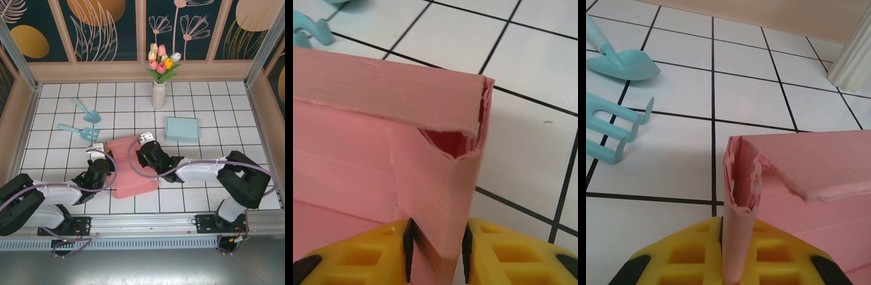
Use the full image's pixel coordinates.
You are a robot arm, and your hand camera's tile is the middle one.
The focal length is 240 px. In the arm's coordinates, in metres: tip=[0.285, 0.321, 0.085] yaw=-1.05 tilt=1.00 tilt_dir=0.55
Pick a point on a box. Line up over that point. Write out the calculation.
Box: pixel (332, 149)
Going straight down, the gripper lands at: (442, 252)
Error right in the image ~ -0.054 m
Error up in the image ~ 0.043 m
Image right, in the arm's axes = (cos(yaw), sin(yaw)) = (cos(-1.05), sin(-1.05)) = (0.498, -0.867)
Image up, in the arm's axes = (-sin(yaw), cos(yaw)) = (0.867, 0.498)
Move = error right * image right + error up * image up = -0.054 * (0.498, -0.867) + 0.043 * (0.867, 0.498) = (0.010, 0.068) m
Target = tip + move = (0.285, 0.321) + (0.010, 0.068) = (0.295, 0.389) m
Distance to move = sqrt(0.010**2 + 0.068**2) = 0.069 m
Already lined up (within 0.02 m)? 0.069 >= 0.02, so no
